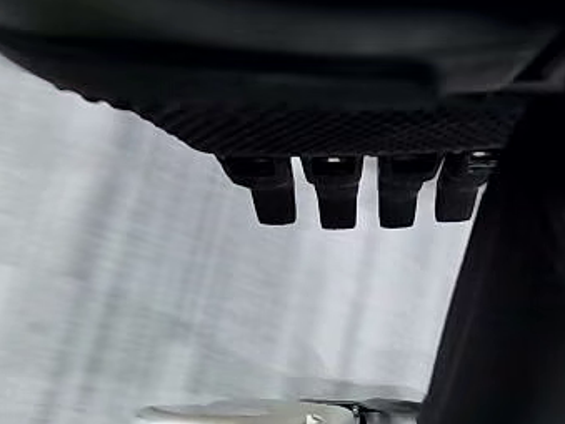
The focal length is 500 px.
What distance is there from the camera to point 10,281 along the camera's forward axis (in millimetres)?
626

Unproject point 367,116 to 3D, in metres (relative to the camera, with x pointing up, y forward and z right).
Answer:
(0.013, 0.071, 0.012)

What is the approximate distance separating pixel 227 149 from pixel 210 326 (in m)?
0.557

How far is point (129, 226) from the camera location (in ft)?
2.152

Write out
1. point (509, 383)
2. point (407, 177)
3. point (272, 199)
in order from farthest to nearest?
point (272, 199)
point (407, 177)
point (509, 383)

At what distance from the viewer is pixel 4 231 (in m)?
0.644

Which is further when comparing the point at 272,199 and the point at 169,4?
the point at 272,199

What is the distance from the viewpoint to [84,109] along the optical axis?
69.8 centimetres

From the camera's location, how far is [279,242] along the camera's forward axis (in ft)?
2.186

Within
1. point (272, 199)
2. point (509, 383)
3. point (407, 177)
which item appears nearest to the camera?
point (509, 383)

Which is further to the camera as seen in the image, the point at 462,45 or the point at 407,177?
the point at 407,177

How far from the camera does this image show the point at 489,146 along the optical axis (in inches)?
3.01

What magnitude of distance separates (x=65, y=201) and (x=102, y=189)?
0.139ft

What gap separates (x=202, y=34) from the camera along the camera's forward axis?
5.5 centimetres

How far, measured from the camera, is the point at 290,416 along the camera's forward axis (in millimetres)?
170

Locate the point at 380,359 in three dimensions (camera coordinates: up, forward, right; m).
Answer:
(-0.192, 0.629, 0.127)

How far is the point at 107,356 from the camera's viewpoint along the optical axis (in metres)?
0.605

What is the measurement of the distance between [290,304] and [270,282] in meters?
0.037

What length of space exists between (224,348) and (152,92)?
58.0 cm

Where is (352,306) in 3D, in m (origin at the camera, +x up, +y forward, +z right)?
(-0.124, 0.648, 0.091)

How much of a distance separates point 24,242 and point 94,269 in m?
0.081

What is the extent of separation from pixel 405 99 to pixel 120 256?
621mm

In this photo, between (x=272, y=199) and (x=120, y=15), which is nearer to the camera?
(x=120, y=15)
